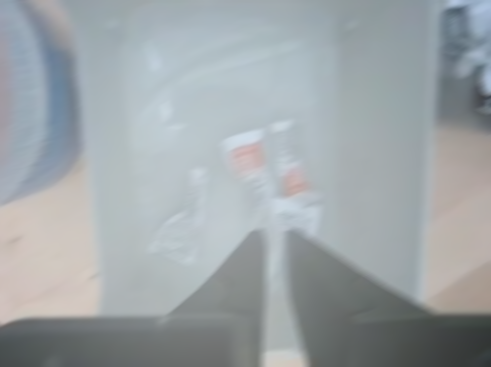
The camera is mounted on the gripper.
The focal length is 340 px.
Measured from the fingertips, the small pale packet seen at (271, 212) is 9.0 centimetres away.
